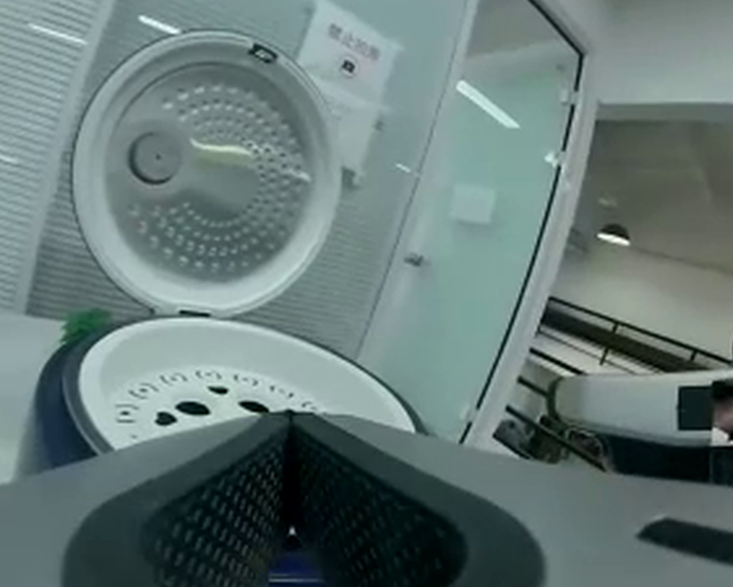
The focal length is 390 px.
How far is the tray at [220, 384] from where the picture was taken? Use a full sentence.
From where the picture was taken, the tray at [220, 384] is about 12.4 inches away.
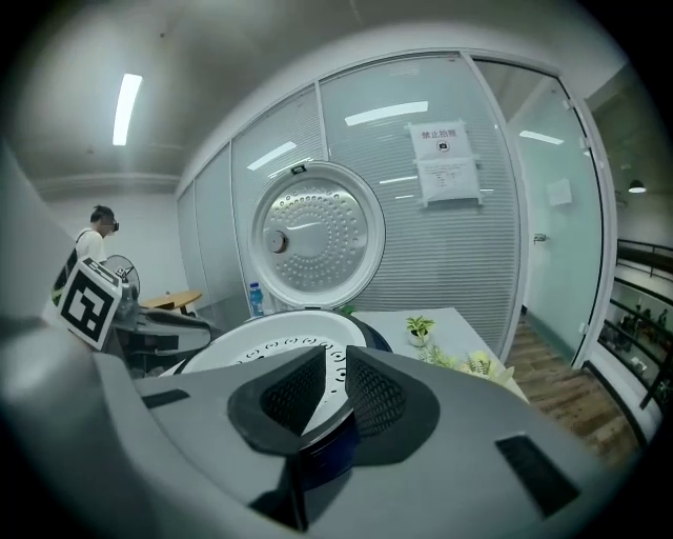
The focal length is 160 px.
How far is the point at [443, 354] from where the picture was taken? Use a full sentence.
From where the picture was taken, the point at [443, 354] is about 10.8 inches away.
